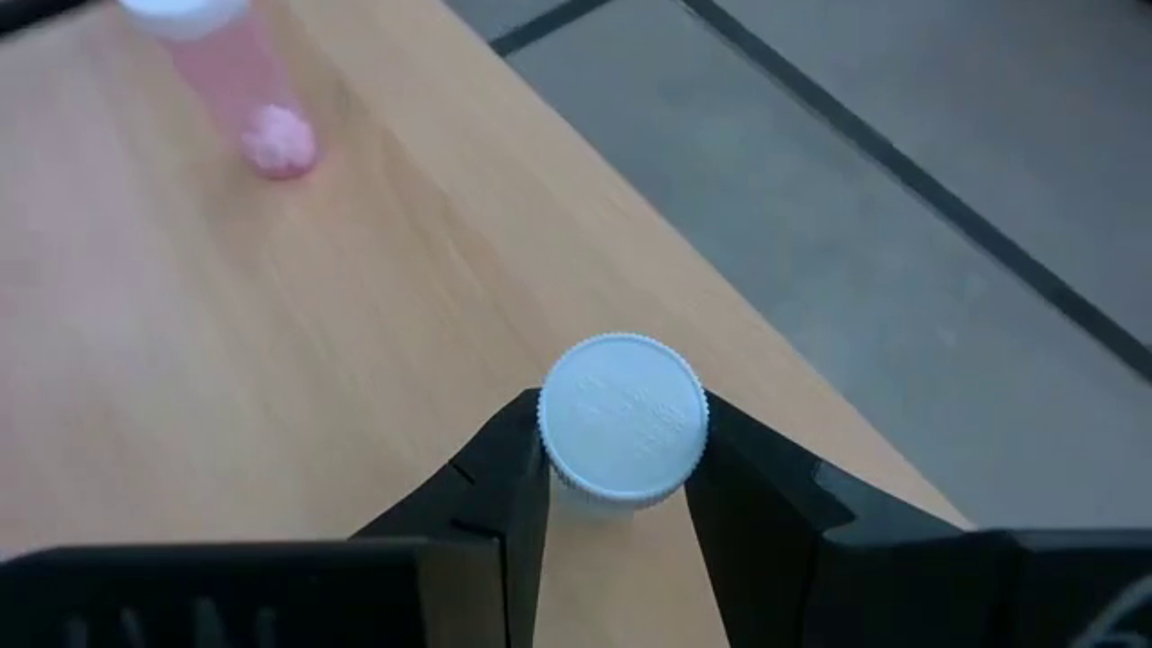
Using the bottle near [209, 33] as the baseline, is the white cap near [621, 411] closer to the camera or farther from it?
Closer.
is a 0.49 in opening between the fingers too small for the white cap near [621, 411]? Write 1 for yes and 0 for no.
1
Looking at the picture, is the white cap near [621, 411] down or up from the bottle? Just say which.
Down.
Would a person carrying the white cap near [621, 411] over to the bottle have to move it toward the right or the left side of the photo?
Left.
